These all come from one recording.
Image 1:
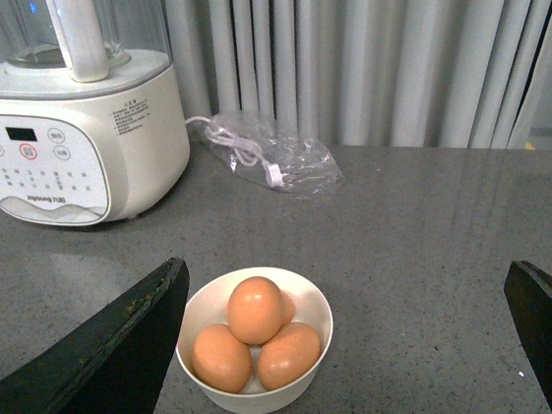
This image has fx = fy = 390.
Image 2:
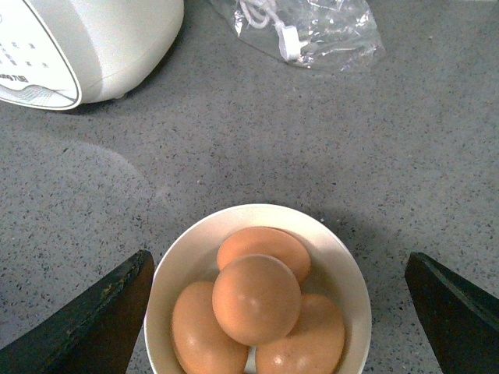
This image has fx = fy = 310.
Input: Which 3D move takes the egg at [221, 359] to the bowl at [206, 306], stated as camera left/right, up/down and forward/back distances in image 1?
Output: left: 2.3 cm, up: 2.4 cm, forward: 4.6 cm
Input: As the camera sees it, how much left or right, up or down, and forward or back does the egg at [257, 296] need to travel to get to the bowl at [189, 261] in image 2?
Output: left: 4.0 cm, up: 0.2 cm, forward: 5.8 cm
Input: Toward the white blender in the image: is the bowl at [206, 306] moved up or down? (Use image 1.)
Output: up
